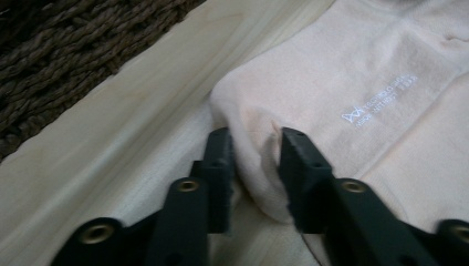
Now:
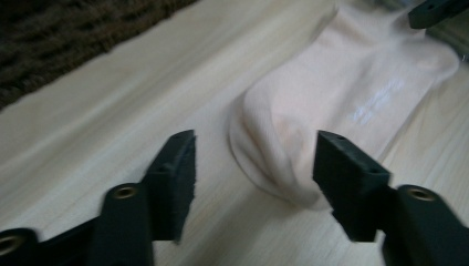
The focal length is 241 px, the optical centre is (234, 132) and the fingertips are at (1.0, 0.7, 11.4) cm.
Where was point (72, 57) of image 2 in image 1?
[73, 87]
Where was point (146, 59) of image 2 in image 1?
[160, 75]
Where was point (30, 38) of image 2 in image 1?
[16, 74]
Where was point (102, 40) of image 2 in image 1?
[106, 61]
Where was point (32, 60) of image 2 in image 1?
[25, 100]
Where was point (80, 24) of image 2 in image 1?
[78, 48]
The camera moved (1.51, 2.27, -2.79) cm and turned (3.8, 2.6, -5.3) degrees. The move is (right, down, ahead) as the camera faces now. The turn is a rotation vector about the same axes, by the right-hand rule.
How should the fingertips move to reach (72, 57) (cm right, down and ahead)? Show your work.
Same point in image 1: (73, 87)
Lens distortion: small
Corrected for the turn = (73, 87) rotated by (-3.8, -2.6, 5.3) degrees = (63, 87)
Parallax in y = 87 - 57 = 30 px
Pixels from centre = 87 - 132 = -45 px
Depth = (focal length * move down - pixels from centre * move ahead) / parallax = (241 * 2.27 - (-45) * (-2.79)) / 30 = (547.07 - 125.55) / 30 = 421.52 / 30 = 14.1 cm
Right of the camera: about -9.6 cm
Down from the camera: about -4.5 cm
Offset = (right, down, depth) - fingertips = (-9.6, -4.5, 14.1) - (1.0, 0.7, 11.4) = (-10.6, -5.2, 2.7) cm
Would the fingertips close on that exact spot? no
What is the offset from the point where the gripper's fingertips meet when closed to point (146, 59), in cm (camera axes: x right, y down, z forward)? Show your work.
Same point in image 1: (160, 75)
Lens distortion: small
Corrected for the turn = (160, 75) rotated by (-3.8, -2.6, 5.3) degrees = (154, 84)
Parallax in y = 84 - 59 = 25 px
Pixels from centre = 84 - 132 = -48 px
Depth = (focal length * move down - pixels from centre * move ahead) / parallax = (241 * 2.27 - (-48) * (-2.79)) / 25 = (547.07 - 133.92) / 25 = 413.15 / 25 = 16.5 cm
Right of the camera = (x - centre x) * depth / focal length = (146 - 234) * 16.5 / 241 = -6.0 cm
Down from the camera = (y - centre y) * depth / focal length = (59 - 132) * 16.5 / 241 = -5.0 cm
Offset = (right, down, depth) - fingertips = (-6.0, -5.0, 16.5) - (1.0, 0.7, 11.4) = (-7.0, -5.7, 5.1) cm
Would the fingertips close on that exact spot? no
